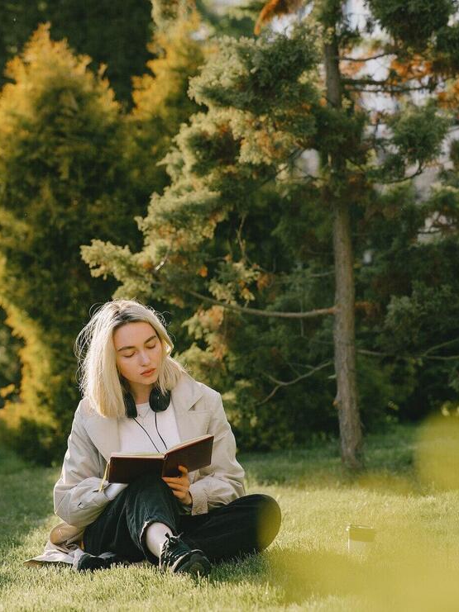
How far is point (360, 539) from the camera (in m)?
4.480
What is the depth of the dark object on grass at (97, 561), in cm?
491.0
